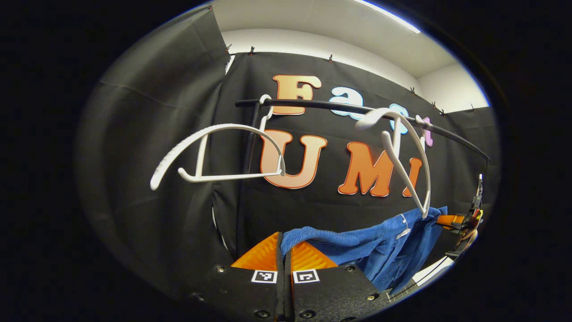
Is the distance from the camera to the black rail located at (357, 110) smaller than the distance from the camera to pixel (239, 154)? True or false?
True
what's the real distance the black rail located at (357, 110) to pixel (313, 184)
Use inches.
20.9 in
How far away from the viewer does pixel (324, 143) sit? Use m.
0.689 m
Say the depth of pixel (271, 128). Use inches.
27.5 in
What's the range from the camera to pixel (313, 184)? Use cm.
70.5 cm
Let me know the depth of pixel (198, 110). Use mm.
538 mm
